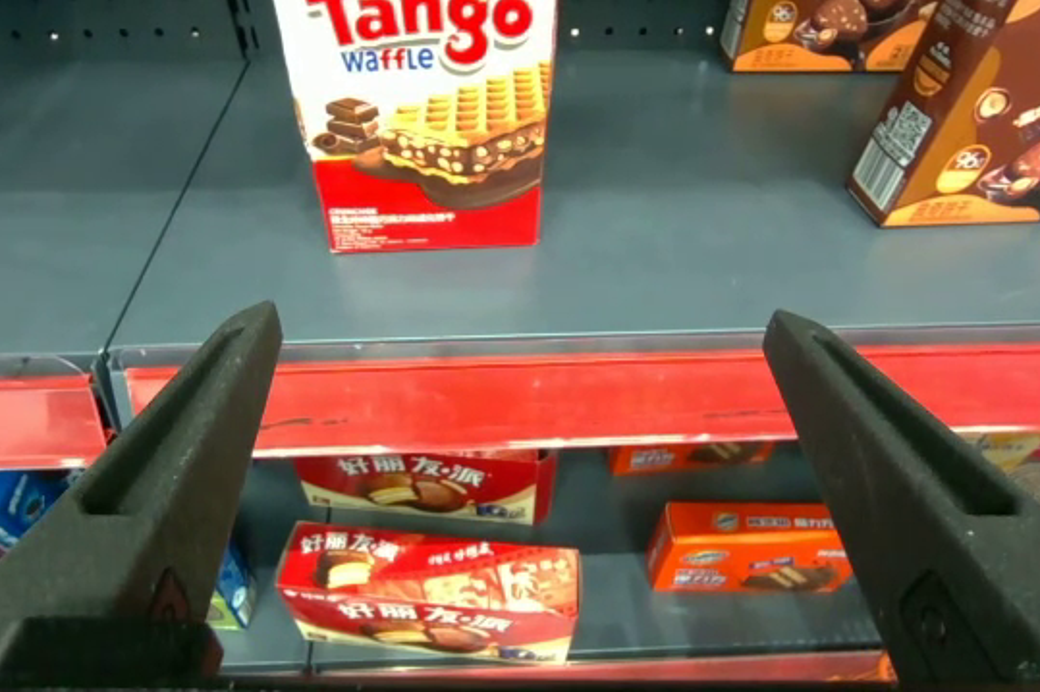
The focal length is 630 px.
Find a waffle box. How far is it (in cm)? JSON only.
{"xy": [437, 594], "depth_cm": 46.5}
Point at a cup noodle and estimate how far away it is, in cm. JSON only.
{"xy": [985, 143], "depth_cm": 26.9}
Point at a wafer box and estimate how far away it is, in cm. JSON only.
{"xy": [759, 548], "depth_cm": 52.5}
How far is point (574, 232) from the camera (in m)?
0.29
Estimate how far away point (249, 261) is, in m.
0.27
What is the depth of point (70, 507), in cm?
7.3
